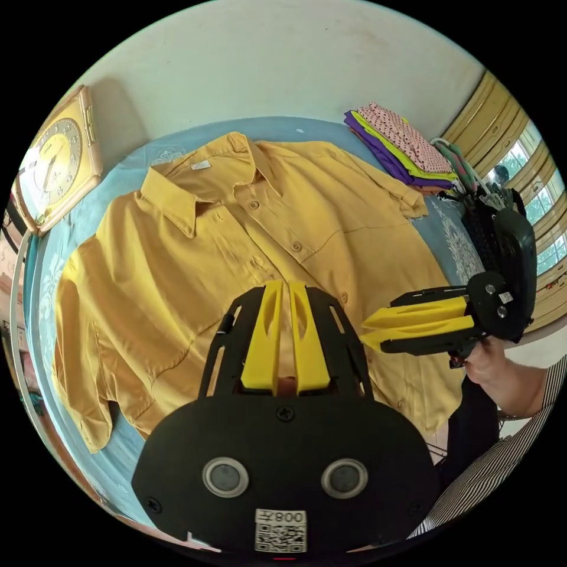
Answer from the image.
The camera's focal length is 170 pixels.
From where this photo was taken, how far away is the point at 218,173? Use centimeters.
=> About 24.7cm from the camera.
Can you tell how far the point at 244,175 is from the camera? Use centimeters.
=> Depth: 25.6cm.
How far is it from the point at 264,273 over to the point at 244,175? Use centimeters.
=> The distance is about 19.9cm.
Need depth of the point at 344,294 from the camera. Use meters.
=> Approximately 0.222m.
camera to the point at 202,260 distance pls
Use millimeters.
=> Its depth is about 201mm.
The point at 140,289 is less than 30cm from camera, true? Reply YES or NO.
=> YES.
